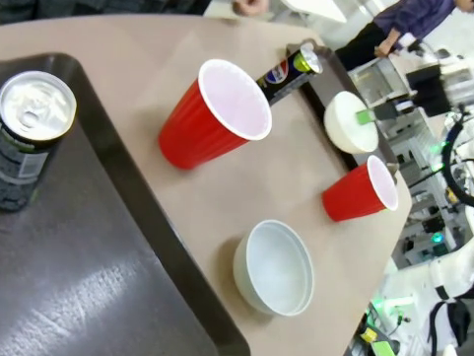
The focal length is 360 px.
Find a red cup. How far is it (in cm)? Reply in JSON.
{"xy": [231, 103], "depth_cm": 39.3}
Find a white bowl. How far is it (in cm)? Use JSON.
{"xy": [272, 260], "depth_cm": 45.5}
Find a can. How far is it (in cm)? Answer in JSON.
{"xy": [35, 106], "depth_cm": 17.4}
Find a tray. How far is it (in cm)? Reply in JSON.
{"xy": [71, 291], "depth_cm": 26.2}
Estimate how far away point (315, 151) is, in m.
0.659
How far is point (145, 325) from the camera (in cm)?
30.1
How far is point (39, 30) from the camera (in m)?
0.308
